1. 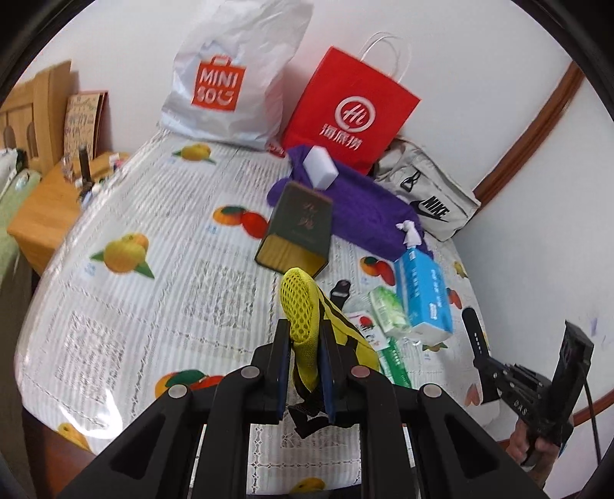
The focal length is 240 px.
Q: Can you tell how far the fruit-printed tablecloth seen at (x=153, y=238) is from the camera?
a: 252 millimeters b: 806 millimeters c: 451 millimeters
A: a
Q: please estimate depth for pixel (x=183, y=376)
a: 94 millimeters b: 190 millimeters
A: b
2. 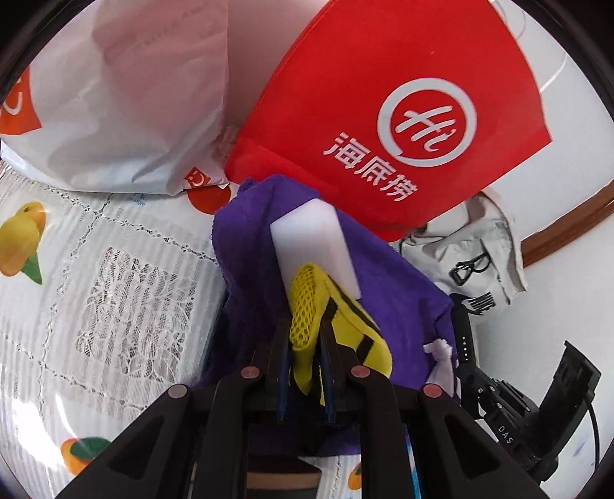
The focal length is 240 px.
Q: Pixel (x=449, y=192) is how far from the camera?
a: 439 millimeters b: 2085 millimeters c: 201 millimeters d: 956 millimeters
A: c
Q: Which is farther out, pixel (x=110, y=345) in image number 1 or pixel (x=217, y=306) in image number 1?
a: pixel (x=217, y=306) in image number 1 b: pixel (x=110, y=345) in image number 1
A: a
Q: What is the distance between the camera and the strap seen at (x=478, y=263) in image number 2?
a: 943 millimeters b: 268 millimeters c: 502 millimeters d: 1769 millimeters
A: b
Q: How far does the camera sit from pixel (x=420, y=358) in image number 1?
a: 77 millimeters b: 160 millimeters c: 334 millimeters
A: c
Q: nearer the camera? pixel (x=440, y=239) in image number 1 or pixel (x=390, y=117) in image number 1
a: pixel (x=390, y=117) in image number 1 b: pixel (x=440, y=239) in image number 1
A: a
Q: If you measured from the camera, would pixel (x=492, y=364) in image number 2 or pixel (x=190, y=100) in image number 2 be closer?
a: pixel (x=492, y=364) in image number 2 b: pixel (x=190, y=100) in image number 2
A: b
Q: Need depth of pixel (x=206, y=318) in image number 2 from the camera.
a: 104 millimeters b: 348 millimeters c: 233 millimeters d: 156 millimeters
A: d
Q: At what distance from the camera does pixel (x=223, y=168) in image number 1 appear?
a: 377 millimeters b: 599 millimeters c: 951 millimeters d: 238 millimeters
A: a
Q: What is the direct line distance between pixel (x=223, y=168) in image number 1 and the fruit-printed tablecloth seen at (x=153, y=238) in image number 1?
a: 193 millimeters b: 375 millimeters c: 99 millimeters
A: a
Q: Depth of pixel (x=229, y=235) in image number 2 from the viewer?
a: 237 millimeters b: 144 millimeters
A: b
